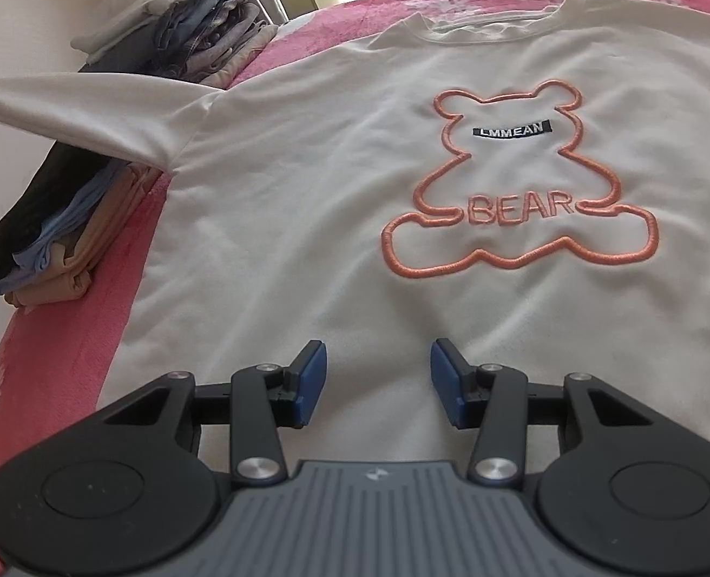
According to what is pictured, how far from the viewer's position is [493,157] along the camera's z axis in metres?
0.214

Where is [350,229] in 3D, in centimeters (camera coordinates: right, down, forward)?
(-0.3, -3.2, 21.7)

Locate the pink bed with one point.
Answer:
(45,356)

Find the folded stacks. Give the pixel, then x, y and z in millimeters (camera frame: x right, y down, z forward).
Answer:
[67, 227], at (-263, -53, 297)

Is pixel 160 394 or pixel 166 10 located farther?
pixel 166 10

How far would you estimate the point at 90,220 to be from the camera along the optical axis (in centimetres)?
32.2

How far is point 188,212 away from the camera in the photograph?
0.287 metres

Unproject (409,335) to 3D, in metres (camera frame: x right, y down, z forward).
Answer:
(0.023, 0.020, 0.167)

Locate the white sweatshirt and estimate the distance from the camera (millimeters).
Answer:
(348,183), 240 millimeters

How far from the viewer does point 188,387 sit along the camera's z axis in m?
0.088

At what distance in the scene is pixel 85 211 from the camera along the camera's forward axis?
0.316 metres

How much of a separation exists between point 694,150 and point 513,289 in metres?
0.144

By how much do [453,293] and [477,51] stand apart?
24.4 cm

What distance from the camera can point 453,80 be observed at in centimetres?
27.5

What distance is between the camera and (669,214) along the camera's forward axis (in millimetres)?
146

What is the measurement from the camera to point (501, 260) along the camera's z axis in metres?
0.172

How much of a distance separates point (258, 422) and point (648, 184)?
0.665ft

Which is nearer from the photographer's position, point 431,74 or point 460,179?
point 460,179

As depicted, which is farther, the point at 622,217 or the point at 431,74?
the point at 431,74

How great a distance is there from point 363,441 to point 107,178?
35.3 cm
